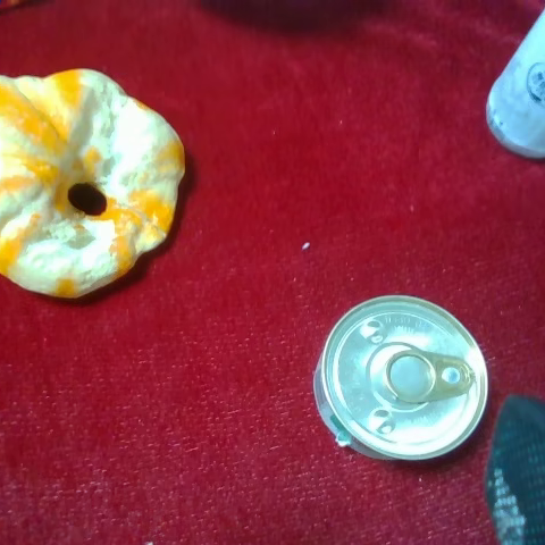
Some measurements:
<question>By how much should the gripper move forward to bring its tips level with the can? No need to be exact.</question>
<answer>0.14 metres.</answer>
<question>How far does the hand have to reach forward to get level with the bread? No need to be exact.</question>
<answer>0.20 metres.</answer>
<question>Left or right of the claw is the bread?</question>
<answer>Left.</answer>
